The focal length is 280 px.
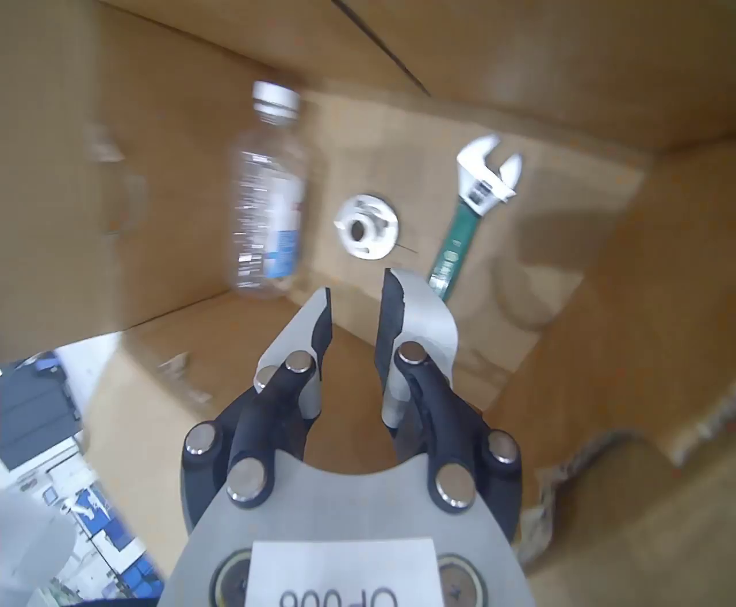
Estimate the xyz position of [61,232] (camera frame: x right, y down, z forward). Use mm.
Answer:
(-190, -42, 166)

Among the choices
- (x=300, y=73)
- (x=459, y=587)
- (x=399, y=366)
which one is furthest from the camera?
(x=300, y=73)

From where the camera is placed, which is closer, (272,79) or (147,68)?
(147,68)

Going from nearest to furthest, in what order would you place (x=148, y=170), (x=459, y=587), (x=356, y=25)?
(x=459, y=587), (x=356, y=25), (x=148, y=170)

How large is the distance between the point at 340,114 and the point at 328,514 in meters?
0.263

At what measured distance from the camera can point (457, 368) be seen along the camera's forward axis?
250mm

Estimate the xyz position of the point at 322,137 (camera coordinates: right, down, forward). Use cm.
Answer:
(-3.2, -14.2, 24.2)

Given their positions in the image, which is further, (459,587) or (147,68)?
(147,68)

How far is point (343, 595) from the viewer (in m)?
0.043

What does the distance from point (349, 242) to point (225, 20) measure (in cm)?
16.2

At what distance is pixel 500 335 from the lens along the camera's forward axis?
22.1 centimetres

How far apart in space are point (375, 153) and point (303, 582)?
246 mm

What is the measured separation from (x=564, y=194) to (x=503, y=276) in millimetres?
67

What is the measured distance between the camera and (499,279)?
20.8cm

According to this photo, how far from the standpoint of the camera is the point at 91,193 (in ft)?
0.554

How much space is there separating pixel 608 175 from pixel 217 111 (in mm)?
277

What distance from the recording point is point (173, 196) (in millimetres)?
211

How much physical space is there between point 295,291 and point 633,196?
29.4cm

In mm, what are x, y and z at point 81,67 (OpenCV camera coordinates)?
(-150, -126, 133)

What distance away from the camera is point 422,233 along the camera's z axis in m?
0.226

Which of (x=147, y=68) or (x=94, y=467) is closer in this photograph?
(x=147, y=68)

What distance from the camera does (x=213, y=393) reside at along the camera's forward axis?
0.659ft

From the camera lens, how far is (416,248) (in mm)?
234
